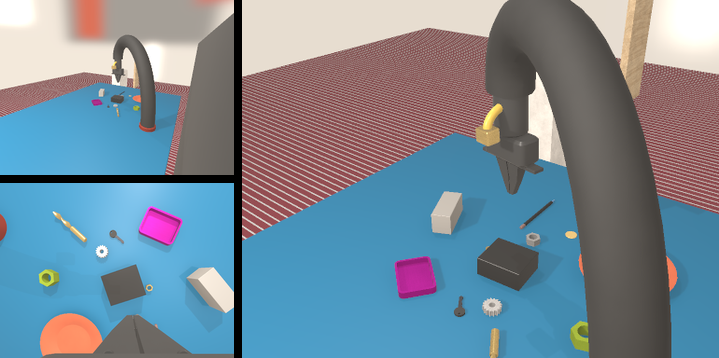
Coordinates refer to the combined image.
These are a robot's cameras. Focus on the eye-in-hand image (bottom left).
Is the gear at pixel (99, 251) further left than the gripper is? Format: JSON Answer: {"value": true}
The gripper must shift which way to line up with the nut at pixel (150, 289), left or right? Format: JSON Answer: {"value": "right"}
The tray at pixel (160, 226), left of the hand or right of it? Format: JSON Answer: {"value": "right"}
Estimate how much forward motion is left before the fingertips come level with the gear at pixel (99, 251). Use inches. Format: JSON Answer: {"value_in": 5.7}
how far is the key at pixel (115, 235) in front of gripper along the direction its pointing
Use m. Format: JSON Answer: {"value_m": 0.150}
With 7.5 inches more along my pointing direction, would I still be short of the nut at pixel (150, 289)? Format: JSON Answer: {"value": false}
